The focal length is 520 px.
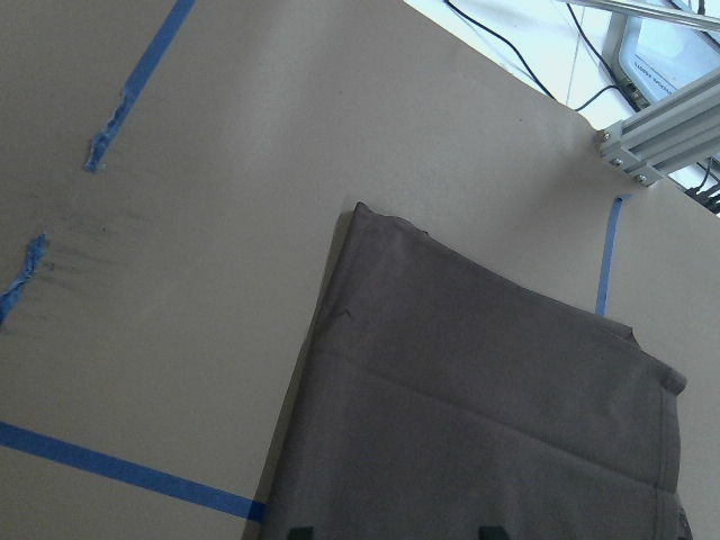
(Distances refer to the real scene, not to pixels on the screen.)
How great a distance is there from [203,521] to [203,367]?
83 mm

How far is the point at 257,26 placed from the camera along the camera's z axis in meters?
0.38

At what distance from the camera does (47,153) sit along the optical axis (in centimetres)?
29.7

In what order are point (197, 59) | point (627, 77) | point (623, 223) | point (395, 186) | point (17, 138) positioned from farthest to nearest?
1. point (627, 77)
2. point (623, 223)
3. point (395, 186)
4. point (197, 59)
5. point (17, 138)

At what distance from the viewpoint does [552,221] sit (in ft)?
1.49

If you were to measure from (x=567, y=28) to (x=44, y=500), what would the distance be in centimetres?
76.1

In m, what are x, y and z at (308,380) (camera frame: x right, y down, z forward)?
(-0.032, 0.067, 0.327)

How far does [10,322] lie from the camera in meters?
0.27

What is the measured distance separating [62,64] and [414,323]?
276mm

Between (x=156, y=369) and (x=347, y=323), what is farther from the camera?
(x=347, y=323)

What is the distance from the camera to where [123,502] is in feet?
0.89

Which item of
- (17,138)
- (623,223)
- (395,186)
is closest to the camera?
(17,138)

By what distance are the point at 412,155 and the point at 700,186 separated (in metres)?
0.46

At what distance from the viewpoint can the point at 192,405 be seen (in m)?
0.30

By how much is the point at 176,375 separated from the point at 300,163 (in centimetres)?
16.2

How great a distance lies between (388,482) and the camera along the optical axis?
13.11 inches

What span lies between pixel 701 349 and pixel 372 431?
357 mm

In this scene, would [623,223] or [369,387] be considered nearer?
[369,387]

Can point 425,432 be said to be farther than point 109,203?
Yes

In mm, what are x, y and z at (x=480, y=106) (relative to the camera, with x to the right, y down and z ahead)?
(104, -144, 451)

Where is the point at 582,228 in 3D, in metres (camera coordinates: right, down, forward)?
(0.198, -0.039, 0.467)

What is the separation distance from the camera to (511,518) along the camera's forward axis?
1.196 feet

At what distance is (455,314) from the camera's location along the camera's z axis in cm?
38.7
